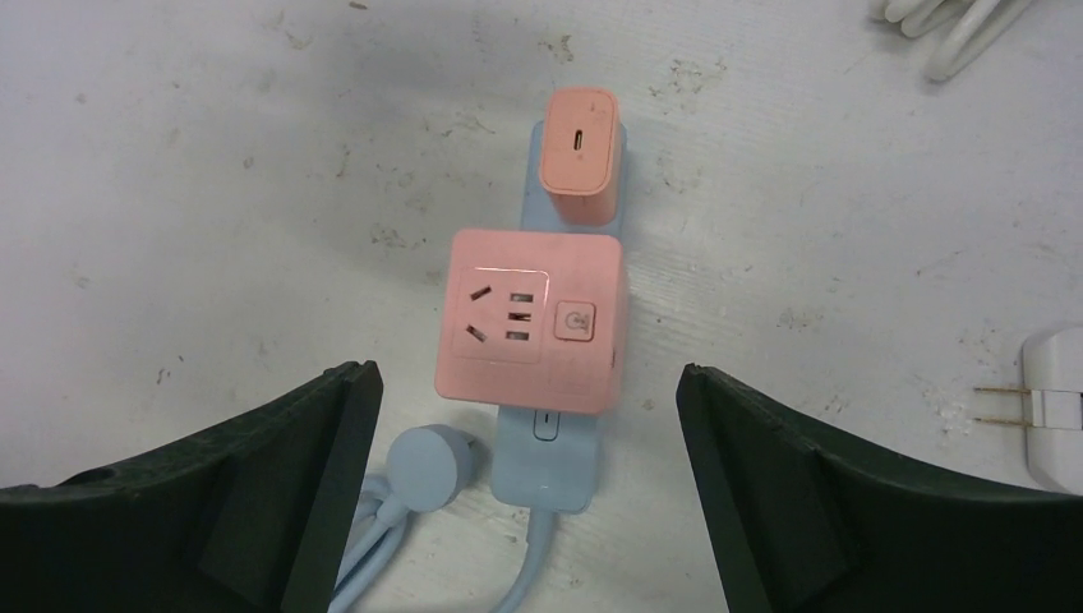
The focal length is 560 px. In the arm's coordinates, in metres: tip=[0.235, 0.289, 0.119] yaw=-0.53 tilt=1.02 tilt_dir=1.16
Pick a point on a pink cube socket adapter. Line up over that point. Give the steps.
Pink cube socket adapter: at (530, 335)
Where the gripper would land: (546, 375)
Offset right in the picture: about -0.005 m
Offset up in the picture: about 0.013 m
Picture right, in the arm's axes = (cos(yaw), sin(yaw)) = (cos(-0.53), sin(-0.53)) = (0.863, -0.506)
Picture up, in the arm's axes = (-sin(yaw), cos(yaw)) = (0.506, 0.863)
Move = offset right * picture right + offset up * picture up = -0.005 * (0.863, -0.506) + 0.013 * (0.506, 0.863) = (0.002, 0.014) m
Target = tip + move = (0.235, 0.289) + (0.002, 0.014) = (0.237, 0.303) m
Distance to move = sqrt(0.002^2 + 0.014^2) = 0.014 m
Already lined up (within 0.02 m)? 0.014 < 0.02, so yes
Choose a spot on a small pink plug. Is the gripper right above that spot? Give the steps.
Small pink plug: at (581, 156)
Where the gripper would land: (546, 375)
Offset right in the picture: about 0.010 m
Offset up in the picture: about 0.080 m
Picture right, in the arm's axes = (cos(yaw), sin(yaw)) = (cos(-0.53), sin(-0.53)) = (0.863, -0.506)
Picture up, in the arm's axes = (-sin(yaw), cos(yaw)) = (0.506, 0.863)
Move = offset right * picture right + offset up * picture up = 0.010 * (0.863, -0.506) + 0.080 * (0.506, 0.863) = (0.049, 0.064) m
Target = tip + move = (0.235, 0.289) + (0.049, 0.064) = (0.284, 0.353) m
Distance to move = sqrt(0.049^2 + 0.064^2) = 0.081 m
Lined up (within 0.02 m)? 0.081 >= 0.02, so no
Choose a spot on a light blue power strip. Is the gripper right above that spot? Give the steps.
Light blue power strip: at (563, 470)
Where the gripper would land: (546, 375)
Offset right in the picture: about -0.004 m
Offset up in the picture: about -0.039 m
Picture right, in the arm's axes = (cos(yaw), sin(yaw)) = (cos(-0.53), sin(-0.53)) = (0.863, -0.506)
Picture up, in the arm's axes = (-sin(yaw), cos(yaw)) = (0.506, 0.863)
Move = offset right * picture right + offset up * picture up = -0.004 * (0.863, -0.506) + (-0.039) * (0.506, 0.863) = (-0.023, -0.032) m
Target = tip + move = (0.235, 0.289) + (-0.023, -0.032) = (0.212, 0.257) m
Distance to move = sqrt((-0.023)^2 + (-0.032)^2) = 0.039 m
Lined up (within 0.02 m)? 0.039 >= 0.02, so no
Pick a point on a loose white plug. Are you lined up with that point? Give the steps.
Loose white plug: at (1054, 402)
Where the gripper would land: (546, 375)
Offset right in the picture: about 0.186 m
Offset up in the picture: about -0.011 m
Picture right, in the arm's axes = (cos(yaw), sin(yaw)) = (cos(-0.53), sin(-0.53)) = (0.863, -0.506)
Picture up, in the arm's axes = (-sin(yaw), cos(yaw)) = (0.506, 0.863)
Move = offset right * picture right + offset up * picture up = 0.186 * (0.863, -0.506) + (-0.011) * (0.506, 0.863) = (0.155, -0.104) m
Target = tip + move = (0.235, 0.289) + (0.155, -0.104) = (0.390, 0.185) m
Distance to move = sqrt(0.155^2 + (-0.104)^2) = 0.187 m
Lined up (within 0.02 m)? 0.187 >= 0.02, so no
